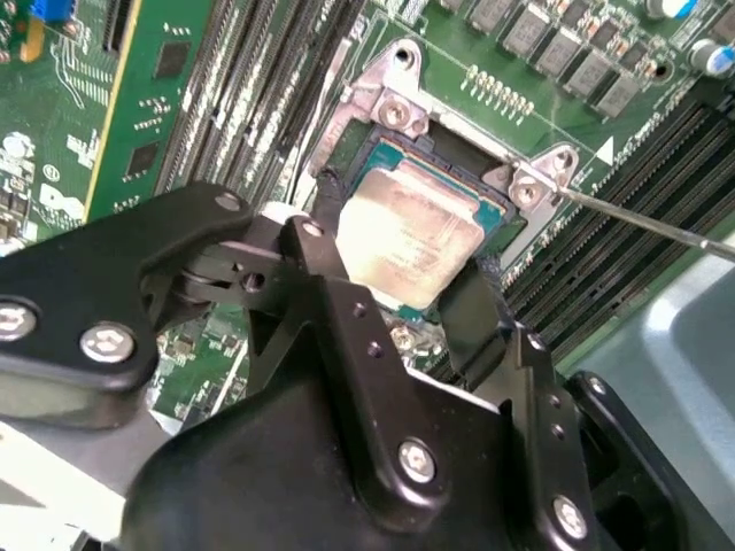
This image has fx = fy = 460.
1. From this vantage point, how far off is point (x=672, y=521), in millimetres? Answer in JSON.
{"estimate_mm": 82}
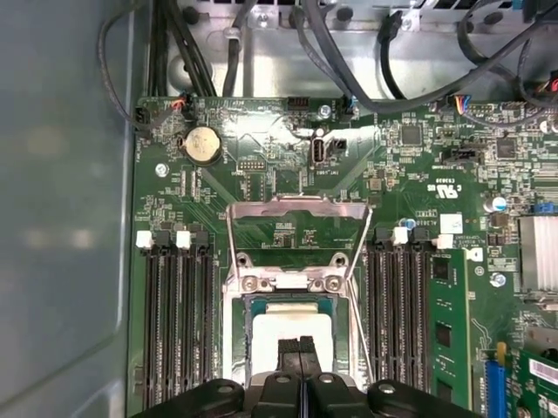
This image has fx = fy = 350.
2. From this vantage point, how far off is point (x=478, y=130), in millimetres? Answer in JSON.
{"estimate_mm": 207}
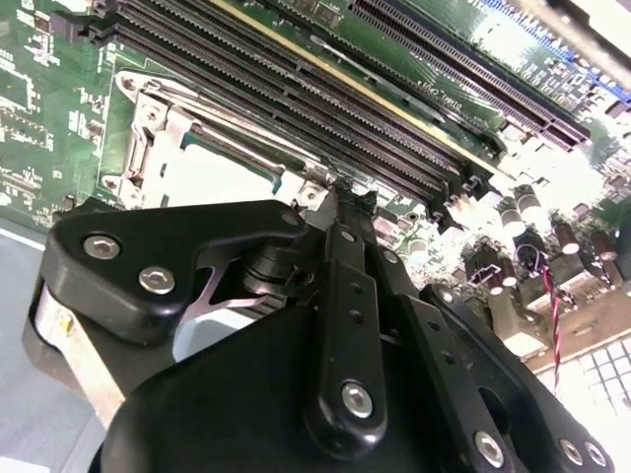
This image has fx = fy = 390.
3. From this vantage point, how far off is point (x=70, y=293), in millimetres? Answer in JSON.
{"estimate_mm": 69}
